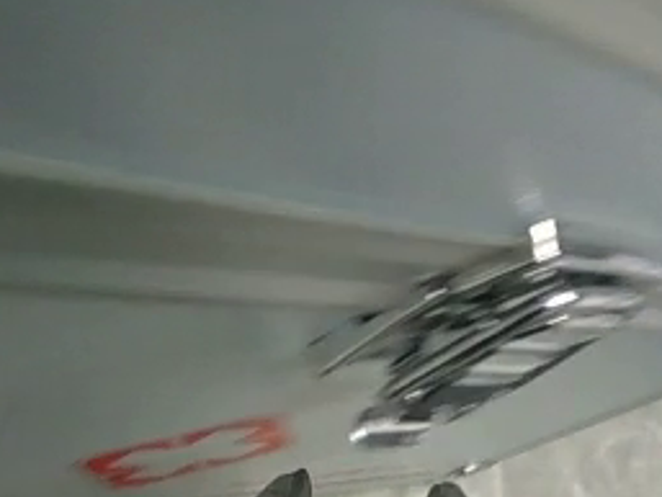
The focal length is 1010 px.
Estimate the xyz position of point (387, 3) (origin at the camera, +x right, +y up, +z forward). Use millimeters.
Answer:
(4, 15, 65)

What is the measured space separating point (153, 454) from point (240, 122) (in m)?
0.10

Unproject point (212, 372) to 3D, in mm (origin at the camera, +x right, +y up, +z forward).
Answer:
(-14, -15, 124)

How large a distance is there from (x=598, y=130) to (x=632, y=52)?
0.036 ft

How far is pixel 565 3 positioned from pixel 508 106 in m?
0.01

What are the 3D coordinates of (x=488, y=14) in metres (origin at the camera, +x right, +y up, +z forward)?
(0.010, 0.015, 0.068)

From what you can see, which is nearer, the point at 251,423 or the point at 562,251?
the point at 562,251

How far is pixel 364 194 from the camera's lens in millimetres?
88

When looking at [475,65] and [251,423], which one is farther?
[251,423]

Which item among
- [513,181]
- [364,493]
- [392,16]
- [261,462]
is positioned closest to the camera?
[392,16]

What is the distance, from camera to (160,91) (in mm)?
68

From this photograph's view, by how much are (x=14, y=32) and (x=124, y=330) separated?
0.157ft

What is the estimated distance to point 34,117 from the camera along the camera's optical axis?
68 millimetres

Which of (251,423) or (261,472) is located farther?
(261,472)

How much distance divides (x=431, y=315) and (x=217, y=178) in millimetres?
41

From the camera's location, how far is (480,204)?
0.311 feet

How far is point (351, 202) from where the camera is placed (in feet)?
0.29

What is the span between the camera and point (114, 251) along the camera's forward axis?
0.285 feet

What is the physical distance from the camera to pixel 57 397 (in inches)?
4.72

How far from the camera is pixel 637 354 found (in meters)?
0.17

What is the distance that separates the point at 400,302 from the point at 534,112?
3.8 cm

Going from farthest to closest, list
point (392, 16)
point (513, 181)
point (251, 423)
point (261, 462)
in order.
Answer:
1. point (261, 462)
2. point (251, 423)
3. point (513, 181)
4. point (392, 16)

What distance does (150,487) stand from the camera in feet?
0.59
